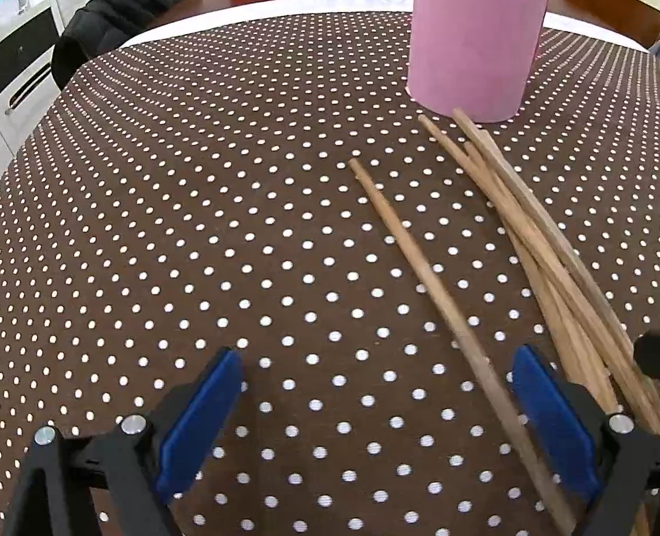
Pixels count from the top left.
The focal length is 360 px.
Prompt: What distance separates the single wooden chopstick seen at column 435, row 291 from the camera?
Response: approximately 133mm

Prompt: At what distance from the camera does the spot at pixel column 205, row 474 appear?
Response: approximately 105mm

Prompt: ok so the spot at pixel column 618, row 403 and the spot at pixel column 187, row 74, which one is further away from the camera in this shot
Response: the spot at pixel column 187, row 74

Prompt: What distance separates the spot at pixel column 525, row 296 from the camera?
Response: approximately 131mm

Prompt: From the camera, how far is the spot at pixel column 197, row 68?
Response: approximately 267mm

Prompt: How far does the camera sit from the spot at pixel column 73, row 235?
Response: approximately 169mm

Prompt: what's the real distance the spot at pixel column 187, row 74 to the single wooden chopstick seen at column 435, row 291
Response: approximately 276mm

